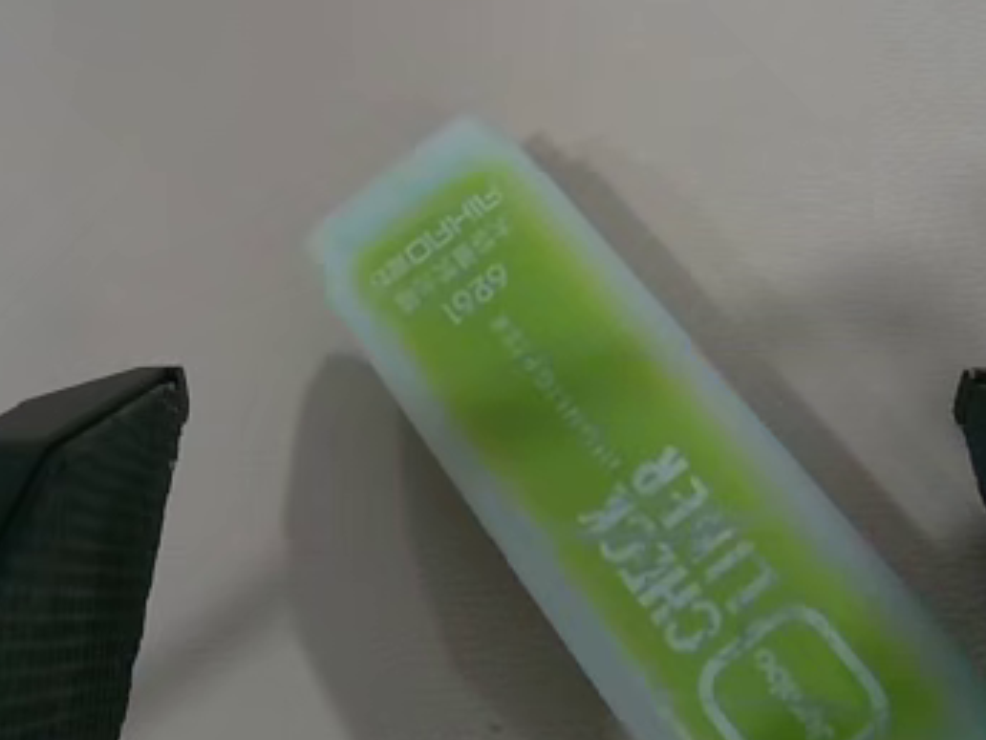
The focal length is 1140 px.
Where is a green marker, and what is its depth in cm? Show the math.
Location: (637, 583)
Edge pixels: (623, 723), (852, 531)
Size in the image = sqrt((852 - 623)**2 + (723 - 531)**2) = 299 px
Actual size ~ 2.4 cm
Distance = focal length * actual size / size in the image = 1140 * 2.4 / 299 = 9.2 cm
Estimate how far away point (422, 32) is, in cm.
13.2
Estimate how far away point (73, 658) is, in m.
0.075
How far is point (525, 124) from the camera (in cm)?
12.6
